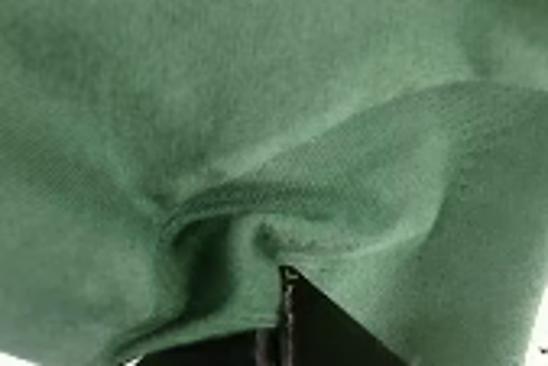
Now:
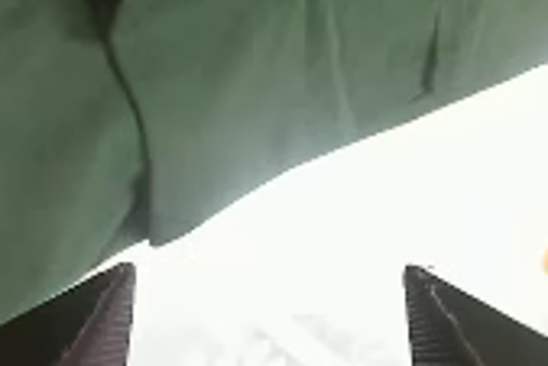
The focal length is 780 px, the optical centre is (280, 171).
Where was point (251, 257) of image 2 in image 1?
out of view
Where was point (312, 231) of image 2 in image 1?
out of view
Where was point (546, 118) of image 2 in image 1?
out of view
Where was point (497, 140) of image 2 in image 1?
out of view
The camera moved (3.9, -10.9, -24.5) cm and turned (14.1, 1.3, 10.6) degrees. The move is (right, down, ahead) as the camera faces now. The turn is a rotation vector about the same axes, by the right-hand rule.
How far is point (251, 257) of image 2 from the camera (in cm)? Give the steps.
In image 1: out of view, so can't triangulate
Depth ≈ 34.9 cm
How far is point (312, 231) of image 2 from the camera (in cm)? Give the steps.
In image 1: out of view, so can't triangulate
Depth ≈ 36.9 cm
